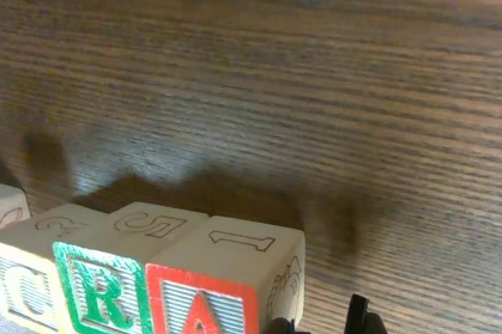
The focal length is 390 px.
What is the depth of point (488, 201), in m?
0.090
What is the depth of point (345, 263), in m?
0.108
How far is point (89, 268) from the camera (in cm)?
10.0
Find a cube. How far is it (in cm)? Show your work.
Location: (18, 247)
Edges: (21, 325), (48, 211)
Size in pixels = sqrt((48 - 21)^2 + (325 - 211)^2) = 117 px
Actual size ≈ 3.6 cm
Distance from the camera = focal length * actual size / size in pixels = 390 * 3.6 / 117 = 12.0 cm
